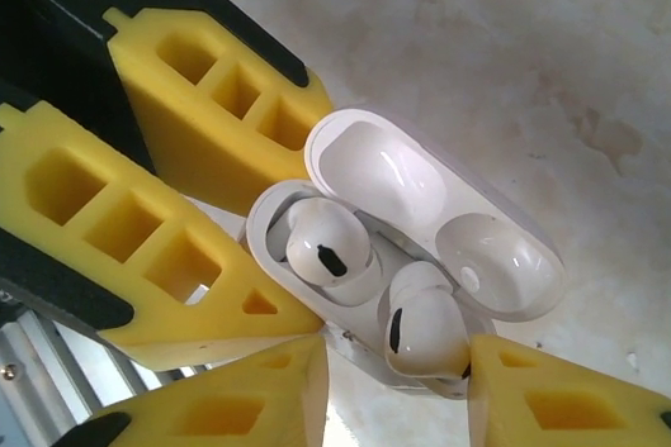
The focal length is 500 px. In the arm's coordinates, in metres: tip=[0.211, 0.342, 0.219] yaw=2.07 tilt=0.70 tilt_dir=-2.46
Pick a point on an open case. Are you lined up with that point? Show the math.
Open case: at (424, 207)
Spot straight below the gripper: (395, 360)
Offset right in the picture ≈ 0.006 m
Offset up in the picture ≈ 0.028 m
Picture right, in the arm's axes = (cos(yaw), sin(yaw)) = (cos(2.07), sin(2.07)) = (-0.479, 0.878)
Picture up, in the arm's axes = (-sin(yaw), cos(yaw)) = (-0.878, -0.479)
Move = offset right · picture right + offset up · picture up = 0.006 · (-0.479, 0.878) + 0.028 · (-0.878, -0.479) = (-0.027, -0.008) m
Target = tip + move = (0.211, 0.342) + (-0.027, -0.008) = (0.184, 0.334) m
Length of the move = √((-0.027)² + (-0.008)²) = 0.028 m
Lined up (within 0.02 m)? 0.028 ≥ 0.02, so no
